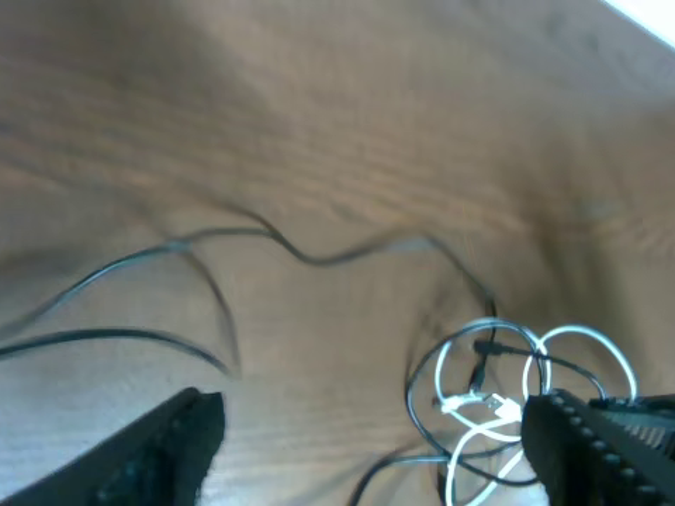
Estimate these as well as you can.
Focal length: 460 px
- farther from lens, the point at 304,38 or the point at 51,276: the point at 304,38
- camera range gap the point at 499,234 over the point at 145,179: 6.1 inches
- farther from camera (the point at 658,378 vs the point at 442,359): the point at 658,378
